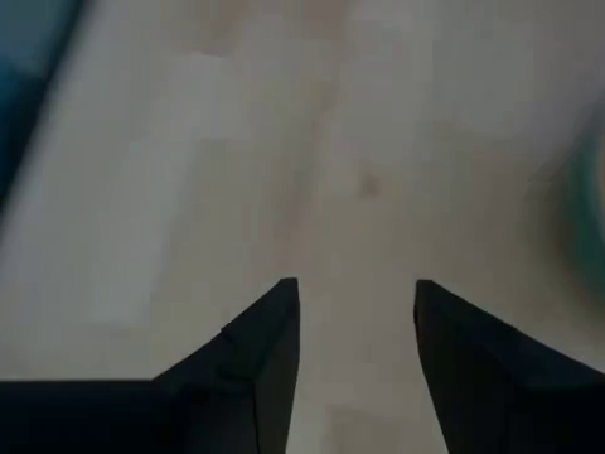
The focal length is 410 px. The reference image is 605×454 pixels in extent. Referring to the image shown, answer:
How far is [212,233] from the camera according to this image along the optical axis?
0.278 metres

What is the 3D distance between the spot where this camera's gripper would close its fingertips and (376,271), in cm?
15.3

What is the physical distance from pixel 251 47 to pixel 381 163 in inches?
5.24

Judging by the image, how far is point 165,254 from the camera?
0.915 feet

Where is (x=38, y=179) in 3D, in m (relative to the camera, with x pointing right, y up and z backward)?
(-0.194, 0.035, -0.305)

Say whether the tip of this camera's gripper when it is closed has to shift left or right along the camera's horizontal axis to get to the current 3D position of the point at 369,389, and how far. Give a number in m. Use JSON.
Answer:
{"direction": "right", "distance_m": 0.026}

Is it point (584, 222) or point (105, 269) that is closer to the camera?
point (584, 222)

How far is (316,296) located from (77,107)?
232 millimetres

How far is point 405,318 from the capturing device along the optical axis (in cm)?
24.9

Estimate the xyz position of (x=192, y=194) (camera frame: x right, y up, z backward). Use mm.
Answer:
(-76, 22, -286)

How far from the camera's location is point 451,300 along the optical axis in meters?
0.088

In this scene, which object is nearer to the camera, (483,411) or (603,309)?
(483,411)

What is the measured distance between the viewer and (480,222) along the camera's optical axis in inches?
10.08

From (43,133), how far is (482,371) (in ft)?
1.142

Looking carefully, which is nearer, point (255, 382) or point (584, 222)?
point (255, 382)

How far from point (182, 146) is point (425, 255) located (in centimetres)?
18.4

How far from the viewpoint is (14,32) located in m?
0.341

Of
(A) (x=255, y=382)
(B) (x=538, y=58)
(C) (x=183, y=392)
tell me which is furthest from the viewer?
(B) (x=538, y=58)

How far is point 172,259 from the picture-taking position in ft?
0.911

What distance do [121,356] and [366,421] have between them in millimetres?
160

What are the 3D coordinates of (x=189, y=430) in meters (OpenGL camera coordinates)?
(-0.011, -0.020, -0.041)

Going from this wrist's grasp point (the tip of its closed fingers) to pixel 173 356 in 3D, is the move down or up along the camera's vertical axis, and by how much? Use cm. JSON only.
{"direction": "down", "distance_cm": 6.3}

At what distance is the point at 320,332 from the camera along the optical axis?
254 millimetres

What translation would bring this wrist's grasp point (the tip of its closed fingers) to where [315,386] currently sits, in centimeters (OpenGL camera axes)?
(-0.6, -7.8, -13.9)

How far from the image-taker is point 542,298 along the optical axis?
9.50 inches

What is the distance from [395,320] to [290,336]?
0.581ft

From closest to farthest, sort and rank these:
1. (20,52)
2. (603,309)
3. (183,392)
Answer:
(183,392) → (603,309) → (20,52)
